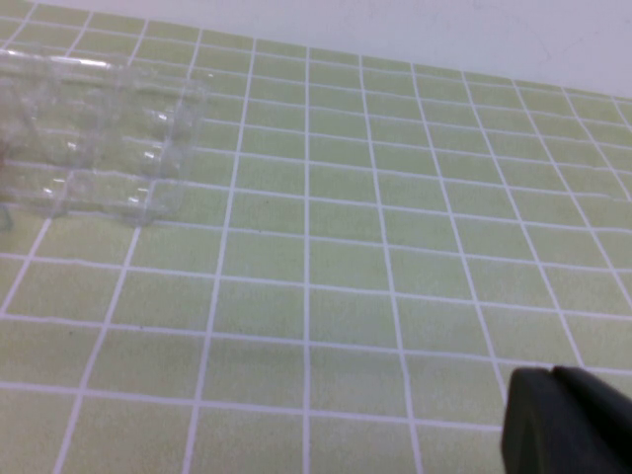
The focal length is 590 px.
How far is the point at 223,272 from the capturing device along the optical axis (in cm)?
31.6

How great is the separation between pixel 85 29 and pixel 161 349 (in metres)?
0.326

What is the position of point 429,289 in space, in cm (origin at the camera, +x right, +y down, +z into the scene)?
(6.8, 2.5, 33.2)

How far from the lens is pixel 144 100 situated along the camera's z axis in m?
0.422

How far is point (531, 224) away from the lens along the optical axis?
0.391 meters

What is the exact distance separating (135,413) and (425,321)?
152 millimetres

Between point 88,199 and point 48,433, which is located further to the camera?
point 88,199

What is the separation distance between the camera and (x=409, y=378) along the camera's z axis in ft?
0.938

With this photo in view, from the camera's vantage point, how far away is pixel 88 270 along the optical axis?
30.2 cm

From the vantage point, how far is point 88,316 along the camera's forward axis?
0.281 m

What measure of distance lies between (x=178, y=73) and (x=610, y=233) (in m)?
0.330

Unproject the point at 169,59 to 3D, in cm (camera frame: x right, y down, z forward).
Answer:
(-10.9, -14.6, 47.1)

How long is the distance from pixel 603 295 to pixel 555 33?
0.892ft

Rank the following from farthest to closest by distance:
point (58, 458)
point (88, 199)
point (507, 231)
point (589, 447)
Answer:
point (507, 231) → point (88, 199) → point (58, 458) → point (589, 447)

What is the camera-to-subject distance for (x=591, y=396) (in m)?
0.101

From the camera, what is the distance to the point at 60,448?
23.3 cm

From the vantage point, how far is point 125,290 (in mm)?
296

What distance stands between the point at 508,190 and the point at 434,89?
0.436ft

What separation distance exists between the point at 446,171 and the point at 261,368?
0.711 feet

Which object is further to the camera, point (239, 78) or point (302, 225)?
point (239, 78)

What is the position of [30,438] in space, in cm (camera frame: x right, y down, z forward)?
(-10.8, 7.6, 23.4)

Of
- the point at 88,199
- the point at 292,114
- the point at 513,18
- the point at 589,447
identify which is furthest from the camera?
the point at 513,18

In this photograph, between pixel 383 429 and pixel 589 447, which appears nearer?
pixel 589 447
